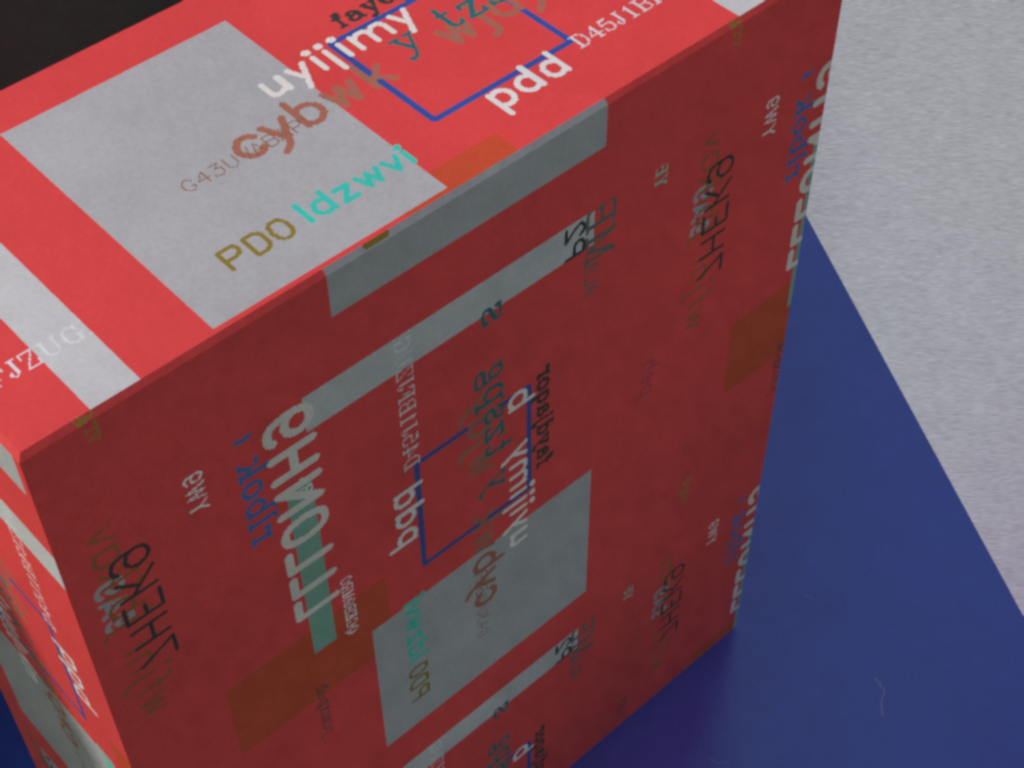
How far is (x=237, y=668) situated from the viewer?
26.2cm

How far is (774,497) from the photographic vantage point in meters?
0.444

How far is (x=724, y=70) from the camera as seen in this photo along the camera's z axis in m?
0.262

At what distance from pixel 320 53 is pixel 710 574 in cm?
17.9

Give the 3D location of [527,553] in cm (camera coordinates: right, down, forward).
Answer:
(0.3, 3.2, 31.1)

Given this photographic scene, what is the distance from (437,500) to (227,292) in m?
0.070

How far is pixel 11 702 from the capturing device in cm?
32.8

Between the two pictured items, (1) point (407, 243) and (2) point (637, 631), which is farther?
(2) point (637, 631)

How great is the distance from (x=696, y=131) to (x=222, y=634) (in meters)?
0.109

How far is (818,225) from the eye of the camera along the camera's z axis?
1.869 metres

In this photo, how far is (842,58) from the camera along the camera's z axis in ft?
6.790

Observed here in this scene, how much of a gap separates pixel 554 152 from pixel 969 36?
1.984 meters

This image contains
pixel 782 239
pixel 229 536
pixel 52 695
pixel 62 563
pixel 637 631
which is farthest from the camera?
pixel 637 631

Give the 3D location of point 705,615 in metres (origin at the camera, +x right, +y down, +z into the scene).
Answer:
(0.046, 0.055, 0.397)

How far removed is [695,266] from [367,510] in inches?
2.95

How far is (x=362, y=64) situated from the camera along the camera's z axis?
0.820ft

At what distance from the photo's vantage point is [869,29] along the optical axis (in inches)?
83.02

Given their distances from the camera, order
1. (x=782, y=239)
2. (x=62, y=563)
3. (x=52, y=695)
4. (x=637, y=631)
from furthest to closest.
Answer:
(x=637, y=631) → (x=782, y=239) → (x=52, y=695) → (x=62, y=563)

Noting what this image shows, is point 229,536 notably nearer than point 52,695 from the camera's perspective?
Yes

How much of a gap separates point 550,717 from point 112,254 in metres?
0.180

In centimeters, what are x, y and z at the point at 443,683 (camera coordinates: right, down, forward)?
(-1.3, 5.7, 31.7)

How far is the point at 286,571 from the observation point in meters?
0.256

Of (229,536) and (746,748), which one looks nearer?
(229,536)
